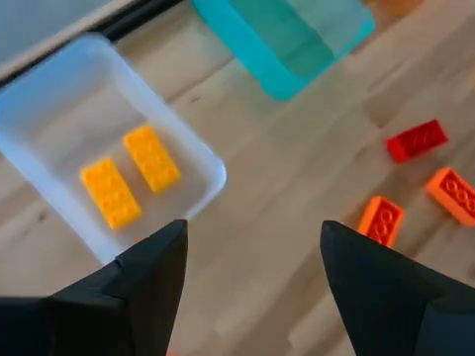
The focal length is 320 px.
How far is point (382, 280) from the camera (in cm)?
7.3
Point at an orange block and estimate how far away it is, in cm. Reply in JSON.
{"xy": [453, 193], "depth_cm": 37.0}
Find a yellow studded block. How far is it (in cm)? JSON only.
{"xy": [102, 178], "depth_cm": 30.7}
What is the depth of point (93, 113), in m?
0.34
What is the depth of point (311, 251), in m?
0.35
